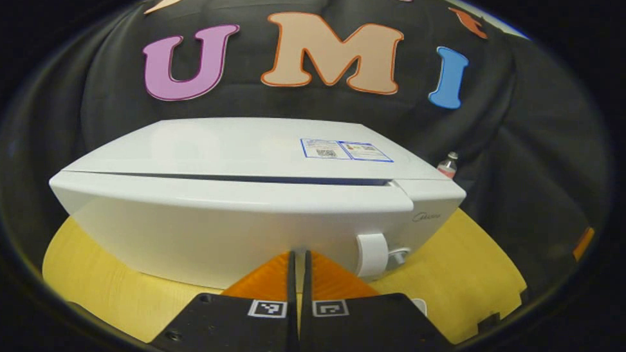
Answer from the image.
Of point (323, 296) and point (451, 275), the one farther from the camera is point (451, 275).
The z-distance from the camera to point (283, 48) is 15.0 inches.
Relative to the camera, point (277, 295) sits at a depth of 3.3 inches.
